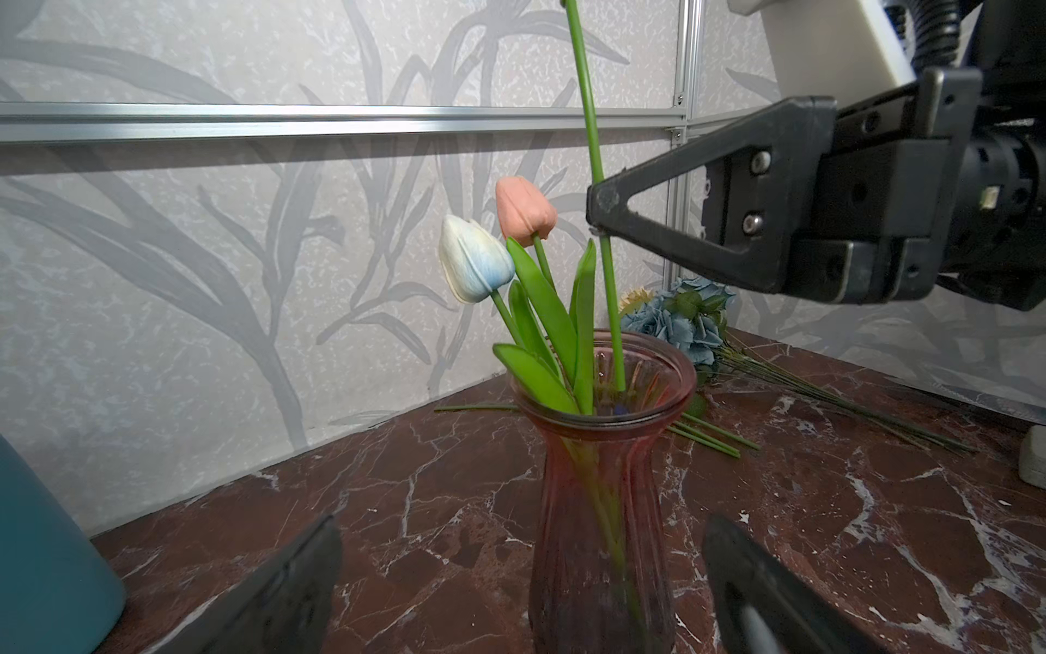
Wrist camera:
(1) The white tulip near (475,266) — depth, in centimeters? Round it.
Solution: I'd estimate 18 centimeters.
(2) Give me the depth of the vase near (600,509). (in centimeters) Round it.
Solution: 20 centimeters or so.
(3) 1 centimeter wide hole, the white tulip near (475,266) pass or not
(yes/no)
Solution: No.
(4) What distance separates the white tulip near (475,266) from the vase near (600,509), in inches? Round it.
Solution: Around 5 inches, point to point.
